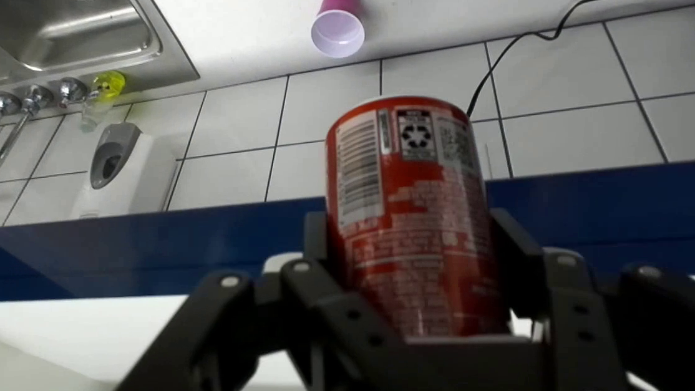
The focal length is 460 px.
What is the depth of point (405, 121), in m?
0.149
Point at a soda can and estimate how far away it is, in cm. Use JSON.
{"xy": [418, 236], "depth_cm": 13.1}
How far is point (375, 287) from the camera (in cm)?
12.8
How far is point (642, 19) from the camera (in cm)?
81.2
